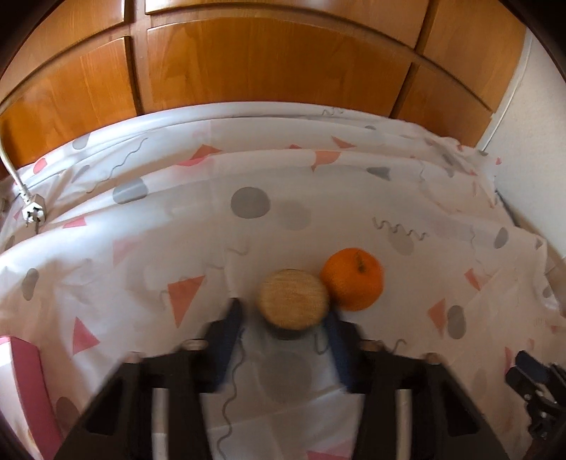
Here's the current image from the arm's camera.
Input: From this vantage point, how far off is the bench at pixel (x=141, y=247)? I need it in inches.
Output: 5.2 in
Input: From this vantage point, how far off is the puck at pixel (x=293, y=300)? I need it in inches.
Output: 4.3 in
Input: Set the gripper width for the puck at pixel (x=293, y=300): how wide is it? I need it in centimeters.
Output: 3.6 cm
